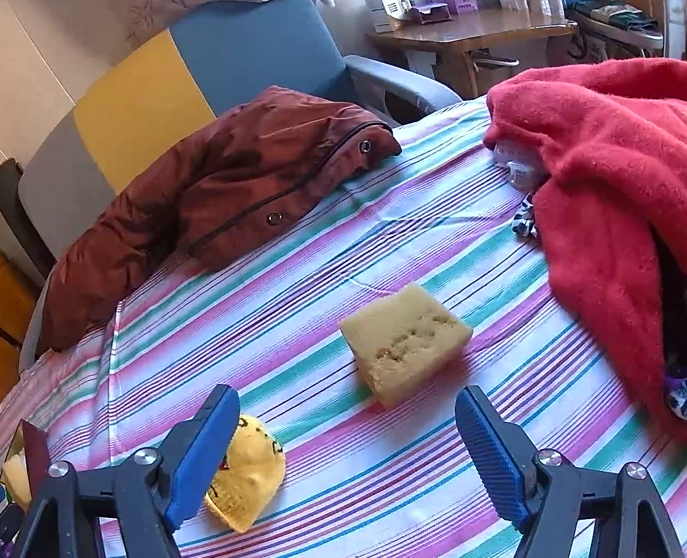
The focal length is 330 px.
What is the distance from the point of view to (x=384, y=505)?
0.536 feet

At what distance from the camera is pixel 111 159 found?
0.746m

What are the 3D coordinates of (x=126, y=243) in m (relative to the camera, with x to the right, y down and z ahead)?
(-0.291, -0.052, 0.377)

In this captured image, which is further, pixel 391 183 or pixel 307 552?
pixel 391 183

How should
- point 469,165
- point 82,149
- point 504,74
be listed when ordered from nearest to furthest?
point 469,165
point 82,149
point 504,74

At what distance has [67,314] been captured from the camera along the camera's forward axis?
1.131 ft

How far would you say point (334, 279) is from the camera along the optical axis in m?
0.295

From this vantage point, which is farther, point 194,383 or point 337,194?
point 337,194

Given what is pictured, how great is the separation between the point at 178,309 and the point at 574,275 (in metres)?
0.386

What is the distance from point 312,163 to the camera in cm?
36.4

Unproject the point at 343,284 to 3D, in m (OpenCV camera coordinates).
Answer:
(0.000, 0.005, 0.287)

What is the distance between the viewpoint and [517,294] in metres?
0.223

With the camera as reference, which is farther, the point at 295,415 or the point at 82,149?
the point at 82,149

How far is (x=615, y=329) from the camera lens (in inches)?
6.02

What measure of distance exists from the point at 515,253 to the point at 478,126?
217 mm

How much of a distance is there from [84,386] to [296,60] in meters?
0.865

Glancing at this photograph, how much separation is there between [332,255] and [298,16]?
782 mm

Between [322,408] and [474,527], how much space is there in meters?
0.132

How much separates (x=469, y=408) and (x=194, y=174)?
398 mm

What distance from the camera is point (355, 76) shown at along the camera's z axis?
2.521ft

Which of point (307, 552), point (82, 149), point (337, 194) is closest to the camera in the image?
point (307, 552)

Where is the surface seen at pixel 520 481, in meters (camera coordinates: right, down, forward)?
(0.043, 0.049, 0.062)

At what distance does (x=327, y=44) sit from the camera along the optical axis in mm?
736
